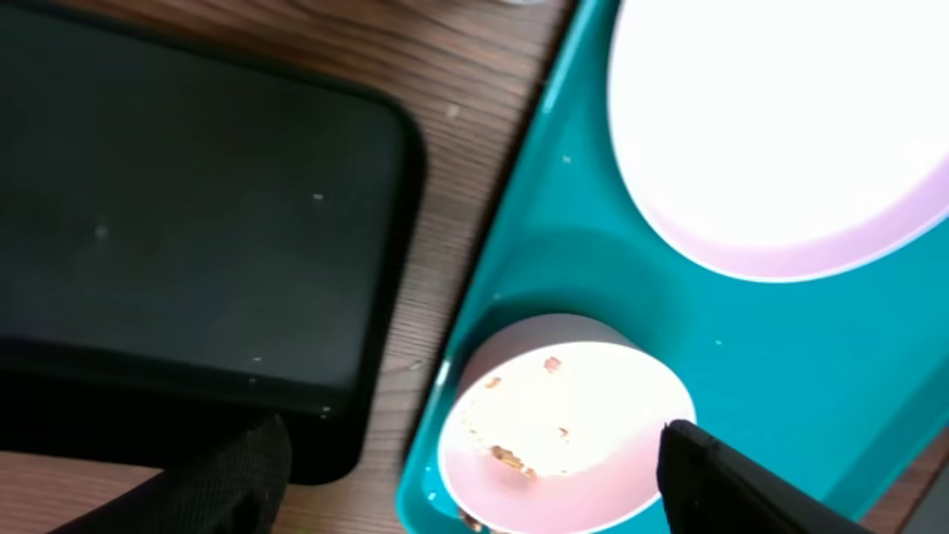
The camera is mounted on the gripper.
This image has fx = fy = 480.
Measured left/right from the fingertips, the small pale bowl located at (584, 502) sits 0.059 m to the right.
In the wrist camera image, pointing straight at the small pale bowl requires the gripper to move down.
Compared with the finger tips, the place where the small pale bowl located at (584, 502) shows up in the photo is lower.
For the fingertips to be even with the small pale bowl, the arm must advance 0.103 m.
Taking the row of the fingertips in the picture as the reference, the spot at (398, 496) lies below it.
